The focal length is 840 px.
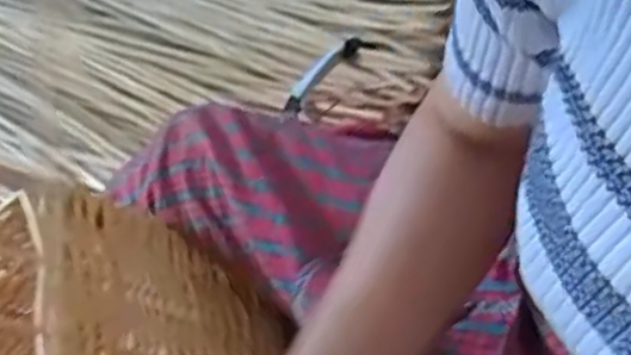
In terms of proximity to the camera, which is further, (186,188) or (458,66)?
(186,188)

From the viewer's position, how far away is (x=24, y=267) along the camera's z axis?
0.69 m

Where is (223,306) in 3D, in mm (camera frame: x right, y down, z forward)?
(-76, 108, 701)

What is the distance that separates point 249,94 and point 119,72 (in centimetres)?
20.0

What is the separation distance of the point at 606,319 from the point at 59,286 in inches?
15.36

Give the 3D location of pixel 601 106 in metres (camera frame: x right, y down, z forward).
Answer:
(0.099, -0.025, 0.290)

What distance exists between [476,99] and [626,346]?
164 millimetres

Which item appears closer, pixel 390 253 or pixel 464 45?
pixel 464 45

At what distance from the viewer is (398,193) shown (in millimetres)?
490

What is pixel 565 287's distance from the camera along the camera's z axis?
32.1 cm

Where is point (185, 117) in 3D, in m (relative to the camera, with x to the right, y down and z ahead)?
(-0.110, -0.051, 0.711)

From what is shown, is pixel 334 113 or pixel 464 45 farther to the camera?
pixel 334 113

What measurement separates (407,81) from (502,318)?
1.608 ft

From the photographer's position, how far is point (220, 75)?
3.694 ft

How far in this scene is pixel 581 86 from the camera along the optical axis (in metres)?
0.30

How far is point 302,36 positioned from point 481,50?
73.7cm

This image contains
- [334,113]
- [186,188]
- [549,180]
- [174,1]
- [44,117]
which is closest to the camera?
[549,180]

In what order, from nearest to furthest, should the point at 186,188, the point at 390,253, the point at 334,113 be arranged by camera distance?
the point at 390,253 < the point at 186,188 < the point at 334,113

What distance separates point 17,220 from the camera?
66.1 cm

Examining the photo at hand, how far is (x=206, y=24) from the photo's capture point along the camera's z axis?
47.06 inches

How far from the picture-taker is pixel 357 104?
104.0 centimetres

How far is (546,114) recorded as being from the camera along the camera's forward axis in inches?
13.17

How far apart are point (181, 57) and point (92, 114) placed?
150mm
